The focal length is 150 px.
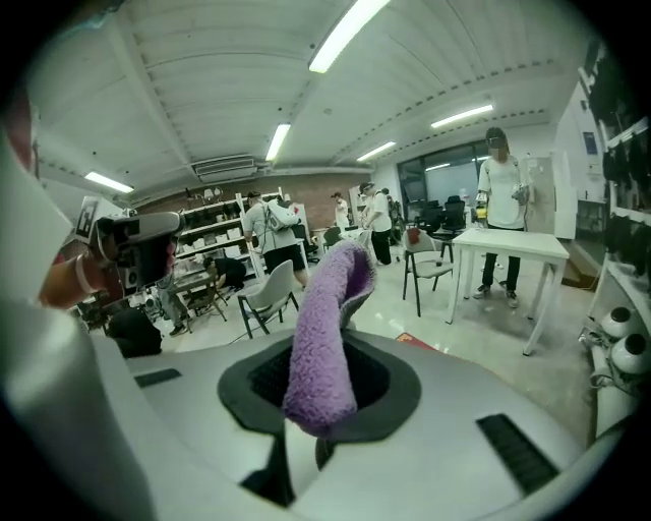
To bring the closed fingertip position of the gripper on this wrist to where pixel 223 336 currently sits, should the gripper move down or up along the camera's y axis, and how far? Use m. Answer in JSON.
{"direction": "down", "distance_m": 0.917}

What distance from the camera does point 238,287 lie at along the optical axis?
9.782 feet

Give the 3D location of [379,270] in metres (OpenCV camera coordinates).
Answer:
(0.979, 0.277, 2.629)

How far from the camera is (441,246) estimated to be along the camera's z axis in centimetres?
140.7

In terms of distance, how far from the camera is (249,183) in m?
3.711

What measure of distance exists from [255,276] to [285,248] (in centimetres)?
211.6

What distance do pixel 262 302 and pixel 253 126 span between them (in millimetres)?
2894

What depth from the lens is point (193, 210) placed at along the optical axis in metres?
2.640

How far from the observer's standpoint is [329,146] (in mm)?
3501

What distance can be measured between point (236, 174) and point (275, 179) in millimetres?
1096

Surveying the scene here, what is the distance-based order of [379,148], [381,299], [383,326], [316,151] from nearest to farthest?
1. [383,326]
2. [381,299]
3. [379,148]
4. [316,151]

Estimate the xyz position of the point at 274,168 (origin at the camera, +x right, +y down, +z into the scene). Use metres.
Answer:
(-1.381, -2.348, 3.747)

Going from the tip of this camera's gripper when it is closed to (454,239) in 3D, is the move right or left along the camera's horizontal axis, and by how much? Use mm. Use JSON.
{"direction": "right", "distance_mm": 980}

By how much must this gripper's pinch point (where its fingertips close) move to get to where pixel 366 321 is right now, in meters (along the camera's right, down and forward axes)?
(0.431, 0.621, 1.346)

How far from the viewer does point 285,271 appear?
1130 millimetres

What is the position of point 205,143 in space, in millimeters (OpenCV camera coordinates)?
(-2206, -2054, 2039)

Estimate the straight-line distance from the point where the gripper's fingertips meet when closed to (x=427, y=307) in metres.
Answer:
1.767

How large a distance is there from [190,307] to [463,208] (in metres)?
5.542

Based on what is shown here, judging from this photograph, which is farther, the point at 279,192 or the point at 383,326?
the point at 279,192

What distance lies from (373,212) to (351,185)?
3.375 meters

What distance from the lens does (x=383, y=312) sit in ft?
4.967

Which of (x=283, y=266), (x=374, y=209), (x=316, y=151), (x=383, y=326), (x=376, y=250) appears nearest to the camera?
(x=283, y=266)

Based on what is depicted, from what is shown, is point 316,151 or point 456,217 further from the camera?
point 316,151

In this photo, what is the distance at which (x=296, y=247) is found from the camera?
2.038 meters

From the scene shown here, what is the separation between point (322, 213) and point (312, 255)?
158.3 cm

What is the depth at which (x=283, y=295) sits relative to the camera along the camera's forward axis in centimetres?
114.3

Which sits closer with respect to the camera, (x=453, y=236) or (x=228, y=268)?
(x=228, y=268)
